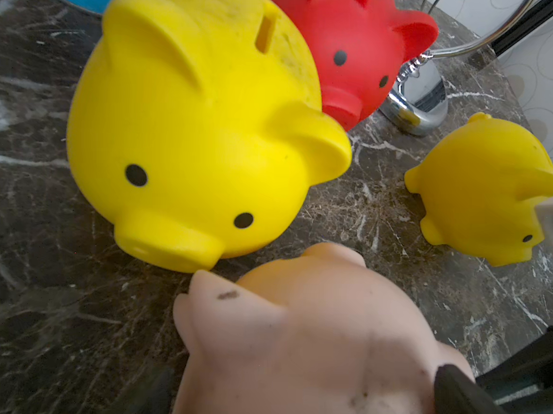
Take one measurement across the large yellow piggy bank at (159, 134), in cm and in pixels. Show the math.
Real span ≈ 9.9 cm
Opposite edges: (72, 173), (315, 66)
Apparent span = √((315 - 72)² + (173 - 66)²) = 266 px
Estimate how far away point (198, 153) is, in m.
0.10
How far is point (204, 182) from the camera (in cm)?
10.6
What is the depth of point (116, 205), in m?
0.11
